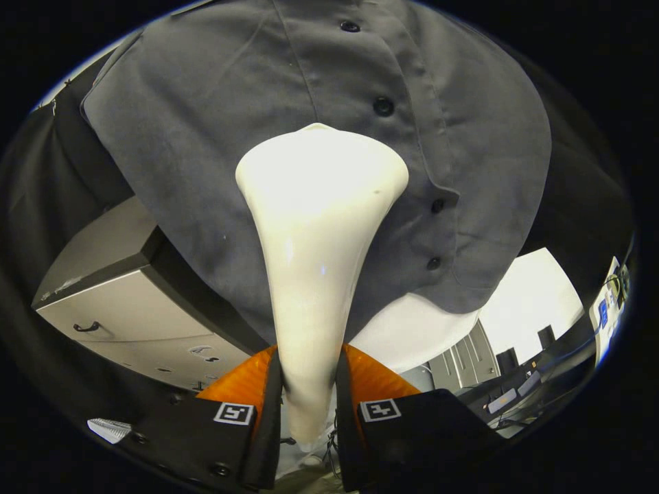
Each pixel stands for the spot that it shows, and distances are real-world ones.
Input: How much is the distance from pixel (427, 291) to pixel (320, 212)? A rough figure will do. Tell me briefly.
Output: The distance is about 21 cm.
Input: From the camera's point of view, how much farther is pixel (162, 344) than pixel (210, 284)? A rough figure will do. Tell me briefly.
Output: 11 cm more distance.
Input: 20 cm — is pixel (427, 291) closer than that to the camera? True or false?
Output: false
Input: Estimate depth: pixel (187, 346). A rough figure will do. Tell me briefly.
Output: It's 28 cm away.
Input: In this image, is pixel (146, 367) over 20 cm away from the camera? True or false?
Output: true
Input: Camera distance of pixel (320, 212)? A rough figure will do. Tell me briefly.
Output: Around 12 cm.
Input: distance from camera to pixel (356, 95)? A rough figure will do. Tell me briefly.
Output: 12 cm or so.
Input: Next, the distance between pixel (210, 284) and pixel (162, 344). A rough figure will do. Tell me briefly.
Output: Approximately 27 cm.
